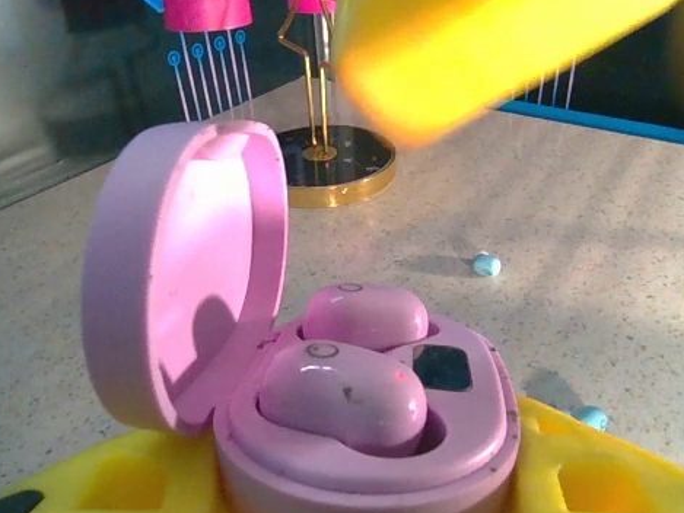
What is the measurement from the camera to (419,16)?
7.0cm

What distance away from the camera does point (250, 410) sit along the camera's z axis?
70mm

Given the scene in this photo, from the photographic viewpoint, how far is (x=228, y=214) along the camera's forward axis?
0.096 metres

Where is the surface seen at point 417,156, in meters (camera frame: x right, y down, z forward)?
(0.082, -0.107, 0.603)

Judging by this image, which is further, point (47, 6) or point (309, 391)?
point (47, 6)

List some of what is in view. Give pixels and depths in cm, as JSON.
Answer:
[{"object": "lid", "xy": [178, 274], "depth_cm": 8.2}, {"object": "open pink charging case", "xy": [368, 499], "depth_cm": 5.8}]

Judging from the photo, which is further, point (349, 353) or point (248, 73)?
point (248, 73)

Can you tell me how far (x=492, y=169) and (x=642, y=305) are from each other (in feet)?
0.740

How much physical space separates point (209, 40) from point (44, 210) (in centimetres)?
29.6

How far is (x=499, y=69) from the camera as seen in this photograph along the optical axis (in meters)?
0.076

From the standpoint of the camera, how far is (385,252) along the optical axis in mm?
459

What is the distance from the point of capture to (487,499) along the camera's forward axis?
0.202 ft

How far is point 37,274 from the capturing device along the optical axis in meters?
0.463

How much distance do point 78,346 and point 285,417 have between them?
368 mm

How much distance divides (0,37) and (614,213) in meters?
0.575

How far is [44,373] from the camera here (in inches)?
14.57

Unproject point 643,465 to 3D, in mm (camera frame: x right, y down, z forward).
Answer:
(36, 25, 66)

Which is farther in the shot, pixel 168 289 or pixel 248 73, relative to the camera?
pixel 248 73
